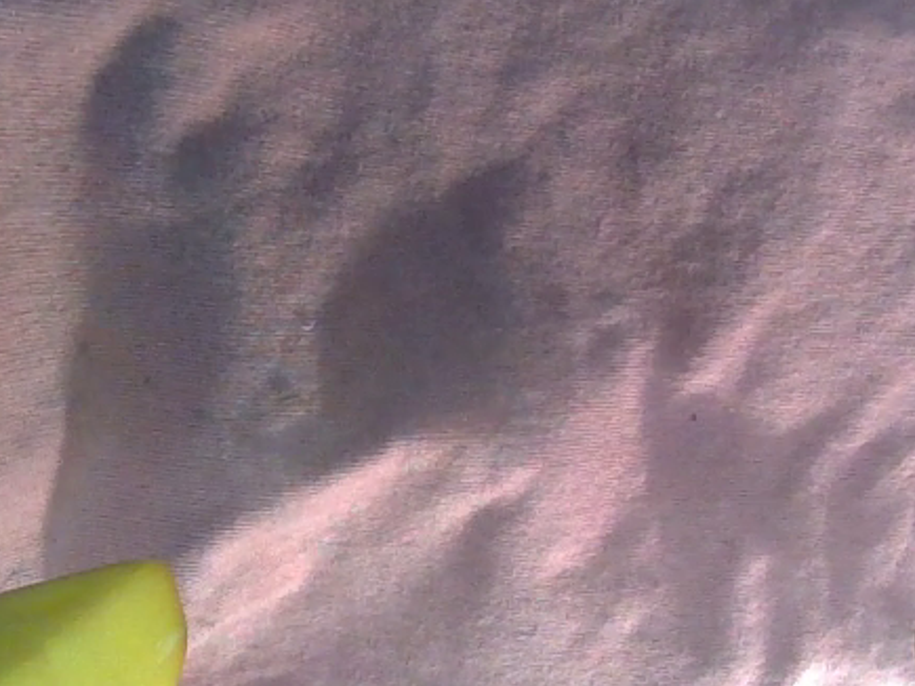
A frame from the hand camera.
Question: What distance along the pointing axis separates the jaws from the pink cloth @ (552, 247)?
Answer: 0.074 metres.

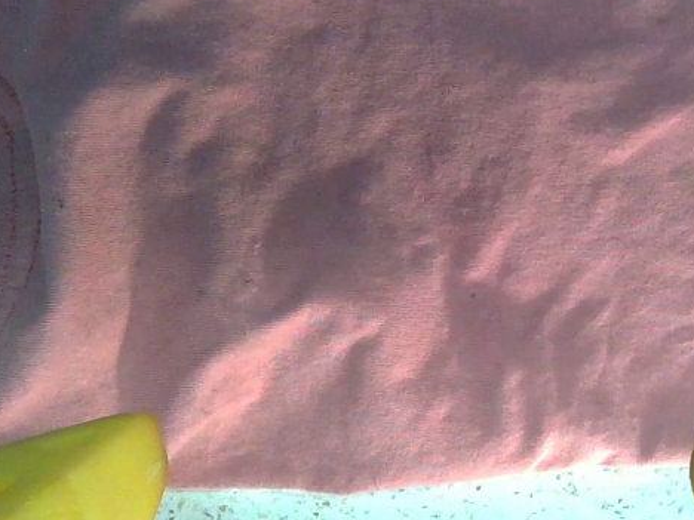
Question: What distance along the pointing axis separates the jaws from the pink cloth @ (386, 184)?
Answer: 0.115 metres.

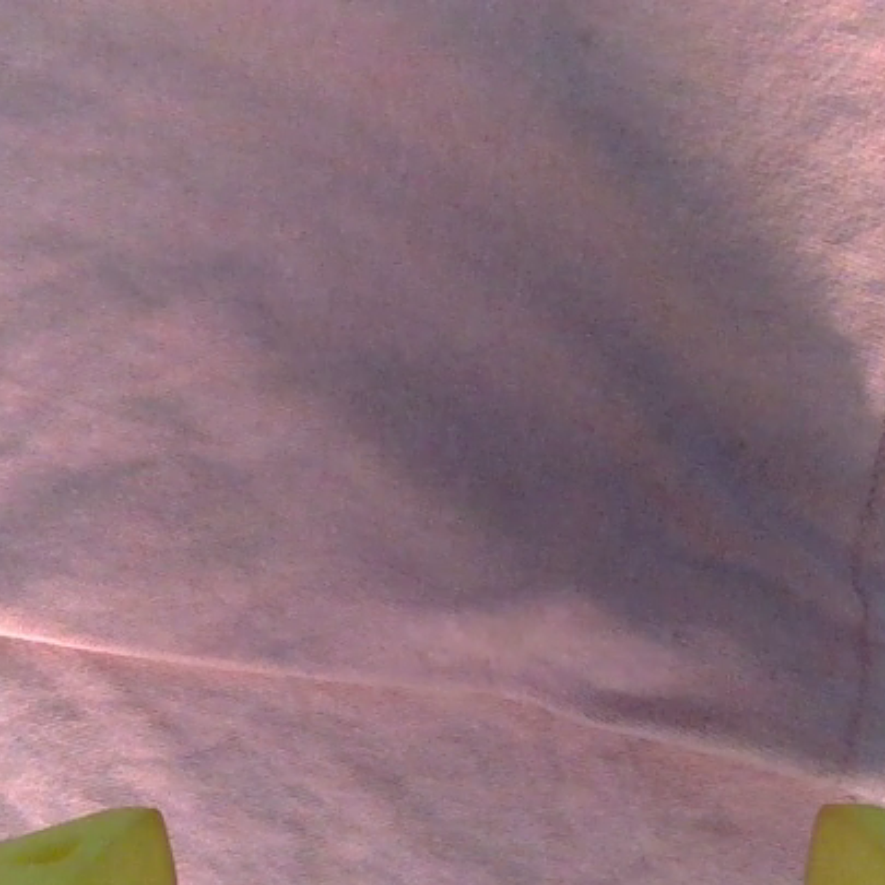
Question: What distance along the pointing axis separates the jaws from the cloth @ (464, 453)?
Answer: 0.079 metres.

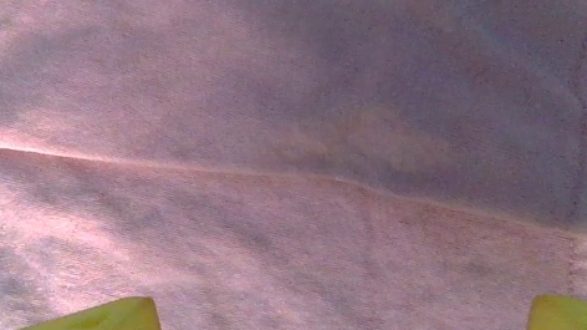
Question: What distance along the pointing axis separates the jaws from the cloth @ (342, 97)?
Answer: 0.055 metres.

